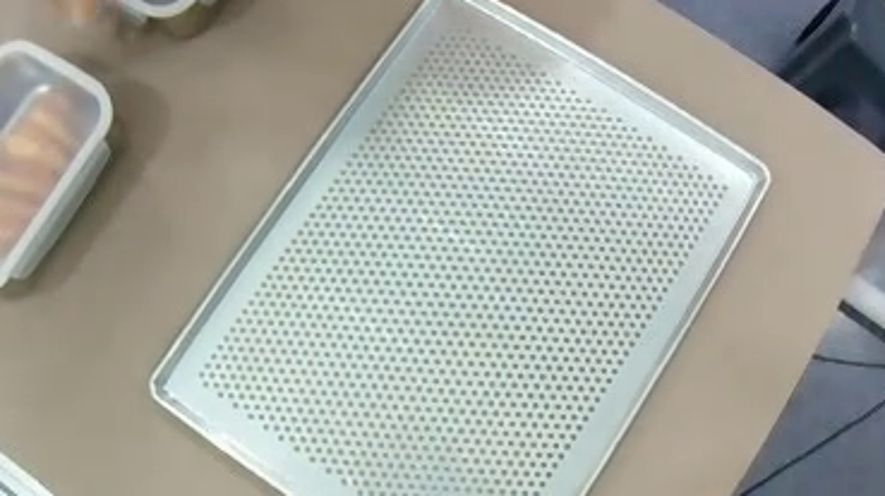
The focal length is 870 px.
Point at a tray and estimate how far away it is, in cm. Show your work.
Location: (459, 291)
Edges: (295, 174), (640, 408)
Apparent span = √((640 − 295)² + (408 − 174)²) = 417 px
True span ≈ 31.2 cm
Distance = focal length × true span / apparent span = 870 × 31.2 / 417 = 65.1 cm
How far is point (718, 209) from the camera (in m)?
0.632
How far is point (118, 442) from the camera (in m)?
0.630
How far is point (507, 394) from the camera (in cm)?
61.7
